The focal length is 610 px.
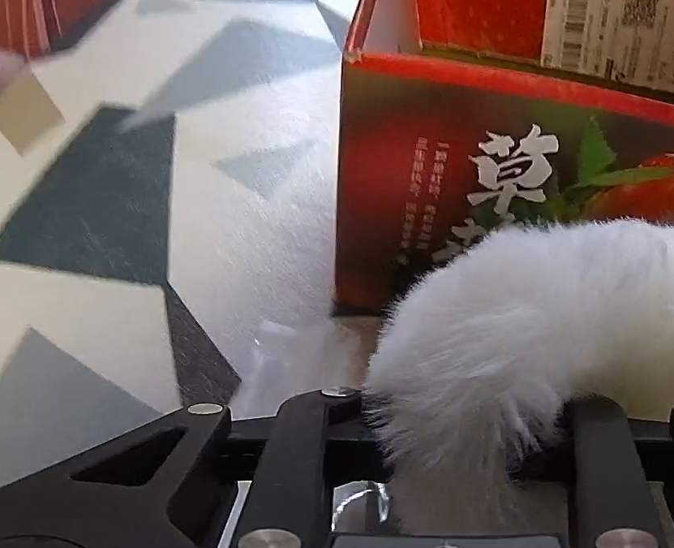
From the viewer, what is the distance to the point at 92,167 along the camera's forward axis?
0.334m

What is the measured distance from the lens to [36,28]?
42.0 centimetres

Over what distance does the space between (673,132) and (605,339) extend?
0.365 ft

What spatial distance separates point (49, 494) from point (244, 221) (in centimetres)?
24.7

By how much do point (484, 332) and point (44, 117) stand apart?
36.0cm

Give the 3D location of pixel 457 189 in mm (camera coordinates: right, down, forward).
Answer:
(43, -30, 213)

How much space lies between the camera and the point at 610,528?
61mm

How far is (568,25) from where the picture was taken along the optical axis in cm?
36.5

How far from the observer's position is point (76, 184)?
1.067ft

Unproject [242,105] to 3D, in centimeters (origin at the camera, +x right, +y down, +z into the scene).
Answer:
(-6.2, -10.5, 37.4)

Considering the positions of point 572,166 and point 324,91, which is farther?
point 324,91

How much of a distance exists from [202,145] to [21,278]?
131mm

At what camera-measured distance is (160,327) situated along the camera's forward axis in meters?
0.269

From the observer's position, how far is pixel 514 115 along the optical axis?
18.4 centimetres

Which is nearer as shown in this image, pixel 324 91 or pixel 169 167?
pixel 169 167

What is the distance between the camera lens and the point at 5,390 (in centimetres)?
24.3

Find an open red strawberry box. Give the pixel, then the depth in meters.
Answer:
(500, 162), 0.200 meters
